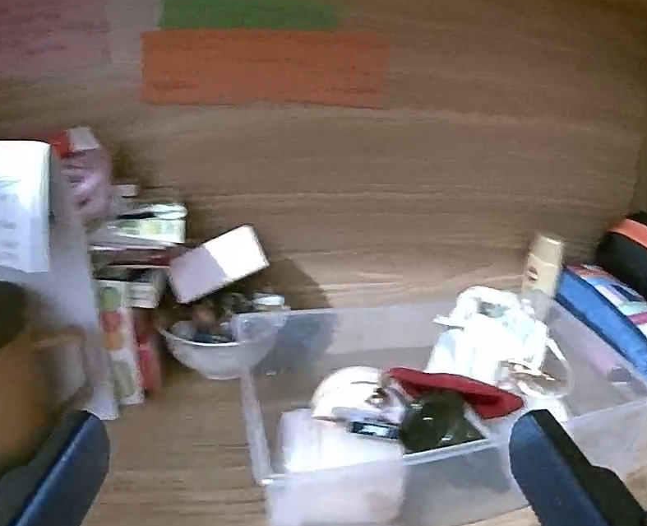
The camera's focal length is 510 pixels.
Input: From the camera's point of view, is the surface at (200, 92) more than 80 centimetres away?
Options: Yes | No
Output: No
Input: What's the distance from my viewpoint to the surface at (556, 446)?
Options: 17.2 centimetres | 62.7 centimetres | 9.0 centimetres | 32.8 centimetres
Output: 9.0 centimetres
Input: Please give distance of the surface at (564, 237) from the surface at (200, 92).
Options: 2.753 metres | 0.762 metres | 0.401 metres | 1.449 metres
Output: 0.401 metres
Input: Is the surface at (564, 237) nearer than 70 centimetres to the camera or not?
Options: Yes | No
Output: Yes
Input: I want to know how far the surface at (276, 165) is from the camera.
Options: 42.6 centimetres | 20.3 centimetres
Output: 42.6 centimetres
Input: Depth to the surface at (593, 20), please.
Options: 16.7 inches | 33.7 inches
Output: 16.7 inches
